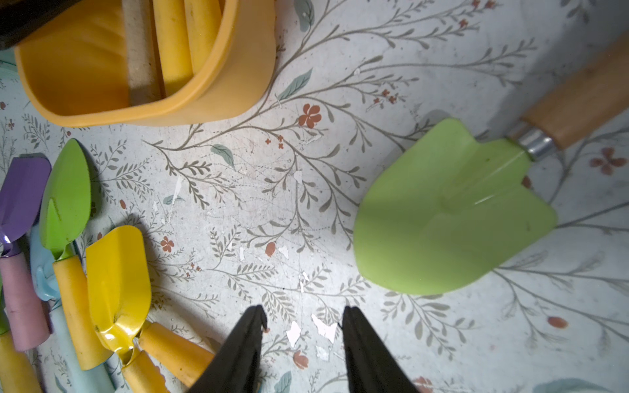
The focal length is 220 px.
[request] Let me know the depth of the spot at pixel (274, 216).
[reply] 16.6cm
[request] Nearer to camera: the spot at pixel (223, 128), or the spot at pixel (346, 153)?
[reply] the spot at pixel (346, 153)
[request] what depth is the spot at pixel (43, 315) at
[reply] 26.0cm
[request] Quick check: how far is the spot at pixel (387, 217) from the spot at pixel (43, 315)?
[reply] 40.0cm
